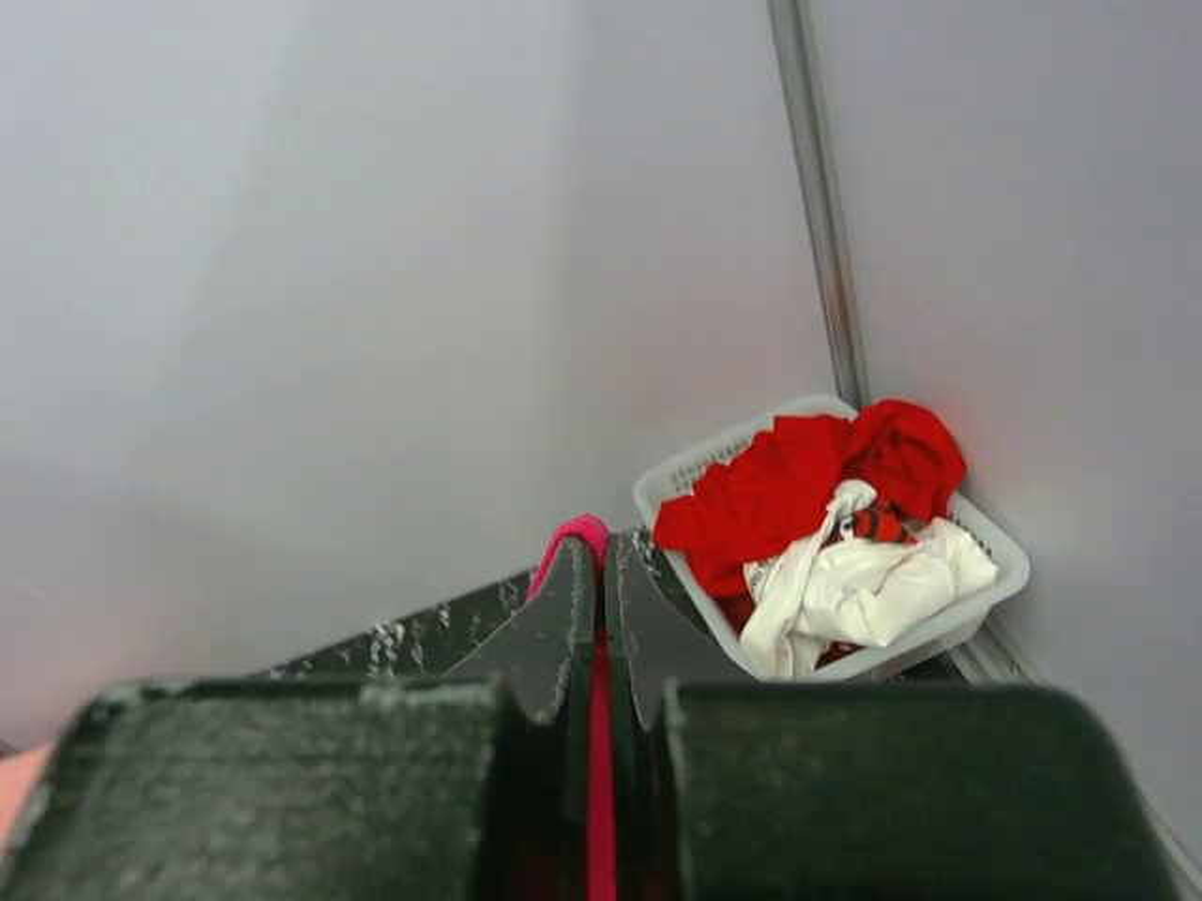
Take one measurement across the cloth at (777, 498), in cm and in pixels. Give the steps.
Actual span ≈ 29.1 cm
Opposite edges: (660, 545), (947, 432)
Apparent span = √((947 - 660)² + (545 - 432)²) = 308 px
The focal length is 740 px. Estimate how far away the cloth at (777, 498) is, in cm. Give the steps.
Depth = focal length · actual span / apparent span = 740 · 29.1 / 308 = 69.9 cm
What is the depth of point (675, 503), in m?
0.759
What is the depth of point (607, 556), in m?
0.131
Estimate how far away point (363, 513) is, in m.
0.865
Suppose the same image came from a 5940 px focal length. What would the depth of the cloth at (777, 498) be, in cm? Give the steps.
Depth = focal length · actual span / apparent span = 5940 · 29.1 / 308 = 561.2 cm
